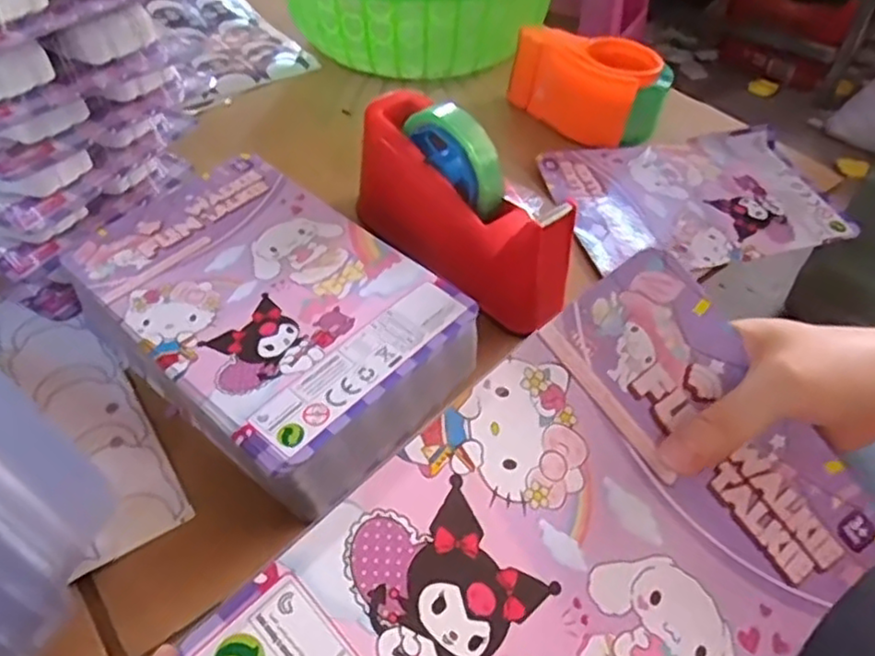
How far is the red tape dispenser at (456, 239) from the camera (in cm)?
51.2
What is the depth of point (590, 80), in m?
0.640
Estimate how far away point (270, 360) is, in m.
0.446
